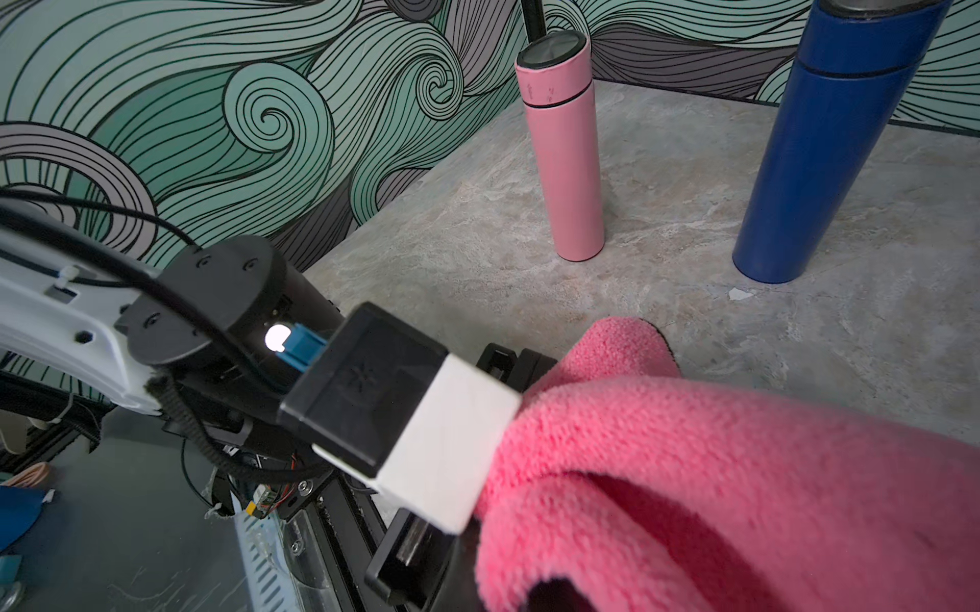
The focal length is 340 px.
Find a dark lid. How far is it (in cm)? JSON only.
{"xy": [563, 43], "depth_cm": 28.9}
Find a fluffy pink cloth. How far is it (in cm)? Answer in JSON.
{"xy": [679, 493], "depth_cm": 5.9}
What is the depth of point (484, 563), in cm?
5.8
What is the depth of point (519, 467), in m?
0.067
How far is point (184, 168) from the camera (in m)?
0.497
